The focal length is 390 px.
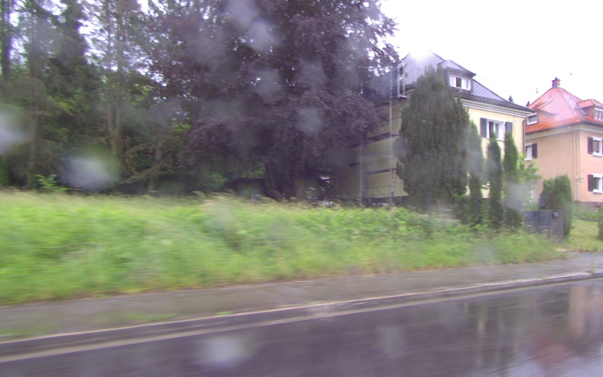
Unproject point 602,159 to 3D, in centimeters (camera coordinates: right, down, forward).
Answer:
(2573, -238, 3244)

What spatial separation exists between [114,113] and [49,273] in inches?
1393

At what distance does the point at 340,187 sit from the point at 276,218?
66.7ft

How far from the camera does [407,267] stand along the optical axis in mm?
8982

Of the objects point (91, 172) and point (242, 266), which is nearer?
point (242, 266)

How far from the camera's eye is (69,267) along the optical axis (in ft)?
20.7

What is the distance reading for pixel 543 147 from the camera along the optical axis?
109 feet

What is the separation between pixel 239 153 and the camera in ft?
70.2

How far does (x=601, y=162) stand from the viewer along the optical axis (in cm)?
3245

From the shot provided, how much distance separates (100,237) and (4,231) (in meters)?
1.54

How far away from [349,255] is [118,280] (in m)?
4.52

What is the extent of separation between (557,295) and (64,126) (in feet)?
118

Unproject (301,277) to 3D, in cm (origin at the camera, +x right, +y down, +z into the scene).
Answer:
(0, 170, 765)

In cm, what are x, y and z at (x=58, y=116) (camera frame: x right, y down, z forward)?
(-2175, -621, 3654)

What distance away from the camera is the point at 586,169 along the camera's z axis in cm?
3137

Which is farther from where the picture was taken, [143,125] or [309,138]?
[143,125]

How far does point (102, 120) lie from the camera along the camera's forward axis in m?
38.0

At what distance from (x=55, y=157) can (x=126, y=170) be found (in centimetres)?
878

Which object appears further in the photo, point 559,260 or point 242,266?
point 559,260

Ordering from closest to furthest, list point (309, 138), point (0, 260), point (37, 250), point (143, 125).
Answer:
point (0, 260) → point (37, 250) → point (309, 138) → point (143, 125)

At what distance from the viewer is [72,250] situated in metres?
6.97

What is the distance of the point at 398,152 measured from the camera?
831 inches

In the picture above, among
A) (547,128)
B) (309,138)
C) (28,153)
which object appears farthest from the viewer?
(28,153)
